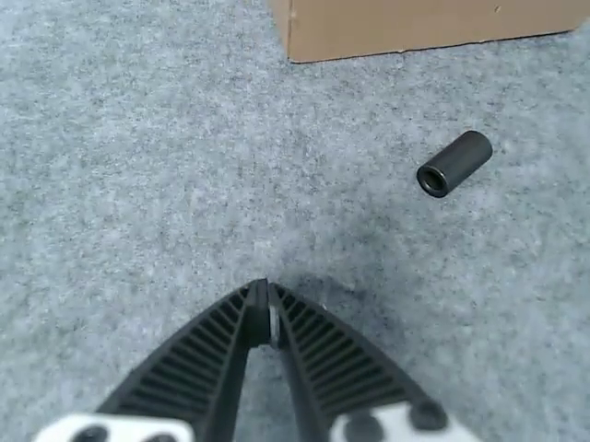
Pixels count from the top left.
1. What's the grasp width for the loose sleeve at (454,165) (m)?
roughly 0.017 m
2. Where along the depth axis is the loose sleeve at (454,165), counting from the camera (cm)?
It's about 19.3 cm away.
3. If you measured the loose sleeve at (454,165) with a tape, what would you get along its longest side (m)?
Approximately 0.038 m.
